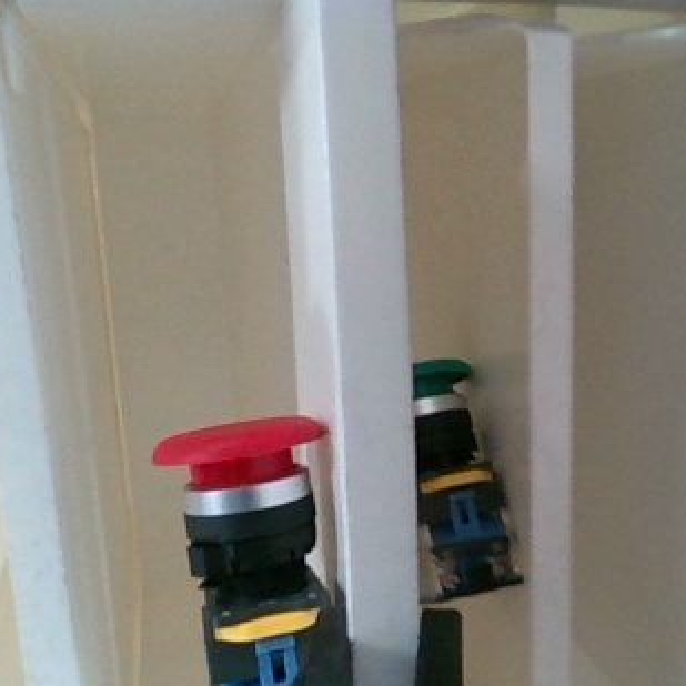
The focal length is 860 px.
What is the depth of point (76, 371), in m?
0.213
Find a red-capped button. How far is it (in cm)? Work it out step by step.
Position in the image: (240, 454)
Opposite edges: (236, 422), (246, 486)
Span in the image = sqrt((246 - 236)^2 + (486 - 422)^2) = 65 px
Physical span: about 1.2 cm
Depth = focal length * physical span / span in the image = 860 * 1.2 / 65 = 15.9 cm
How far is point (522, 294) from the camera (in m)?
0.236
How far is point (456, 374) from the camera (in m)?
0.289
